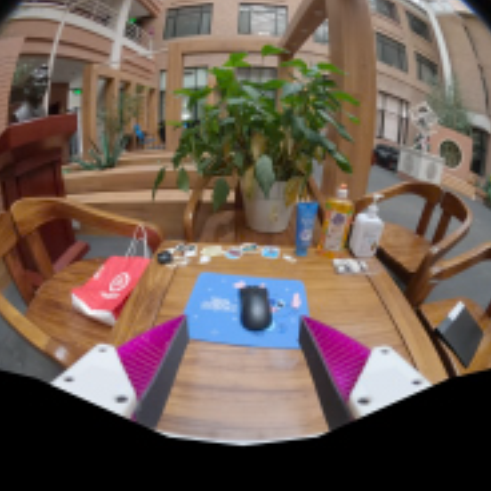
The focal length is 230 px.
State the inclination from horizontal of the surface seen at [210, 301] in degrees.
~1°.
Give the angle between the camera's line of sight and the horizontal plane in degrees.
~31°.
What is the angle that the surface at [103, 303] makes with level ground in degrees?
~17°.
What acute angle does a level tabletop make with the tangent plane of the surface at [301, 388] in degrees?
~0°.
